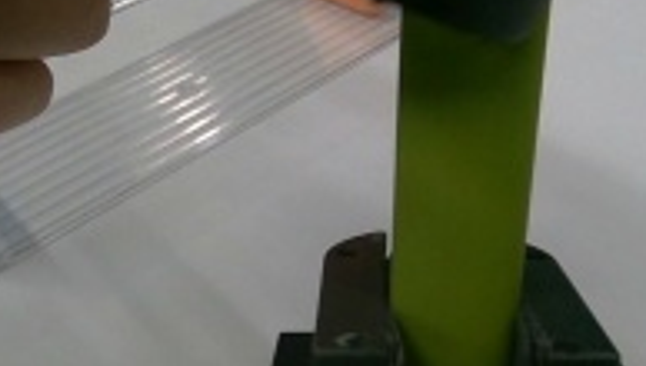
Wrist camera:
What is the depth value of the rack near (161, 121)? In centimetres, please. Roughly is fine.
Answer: 34 cm.
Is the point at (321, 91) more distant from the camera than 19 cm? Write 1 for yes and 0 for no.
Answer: 1
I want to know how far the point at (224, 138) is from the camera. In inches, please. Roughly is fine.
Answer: 13 in.
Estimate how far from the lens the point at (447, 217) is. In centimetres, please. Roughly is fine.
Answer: 7 cm.
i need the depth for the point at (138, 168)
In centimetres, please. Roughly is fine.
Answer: 31 cm.
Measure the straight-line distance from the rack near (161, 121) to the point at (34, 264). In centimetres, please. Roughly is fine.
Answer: 9 cm.
